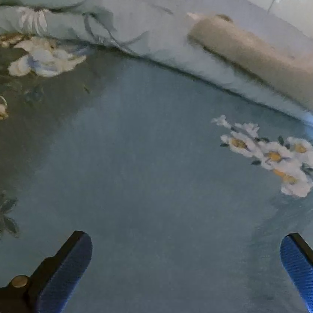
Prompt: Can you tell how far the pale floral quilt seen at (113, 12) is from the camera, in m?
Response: 0.380 m

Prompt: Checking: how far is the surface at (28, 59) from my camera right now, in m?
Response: 0.381 m

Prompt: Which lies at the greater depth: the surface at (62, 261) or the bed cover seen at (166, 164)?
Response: the bed cover seen at (166, 164)

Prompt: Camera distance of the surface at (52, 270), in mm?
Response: 75 mm

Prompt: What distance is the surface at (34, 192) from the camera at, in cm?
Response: 22.5 cm

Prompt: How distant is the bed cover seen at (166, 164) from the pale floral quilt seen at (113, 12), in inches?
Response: 12.8 in

